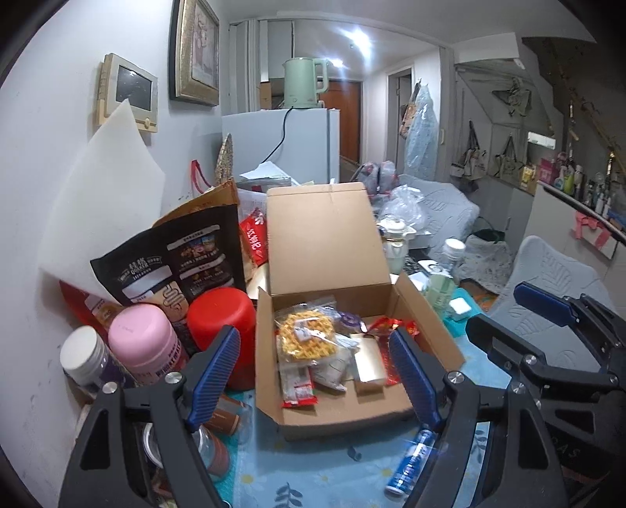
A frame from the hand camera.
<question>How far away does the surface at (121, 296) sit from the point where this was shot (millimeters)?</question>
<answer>268</answer>
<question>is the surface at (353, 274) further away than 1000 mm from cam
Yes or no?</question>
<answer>No</answer>
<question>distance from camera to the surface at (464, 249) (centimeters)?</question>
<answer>35.8</answer>
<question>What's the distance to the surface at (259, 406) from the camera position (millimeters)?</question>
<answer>220</answer>
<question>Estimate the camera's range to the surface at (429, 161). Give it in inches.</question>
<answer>70.7</answer>
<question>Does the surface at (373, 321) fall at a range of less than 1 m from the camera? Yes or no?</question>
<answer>Yes</answer>
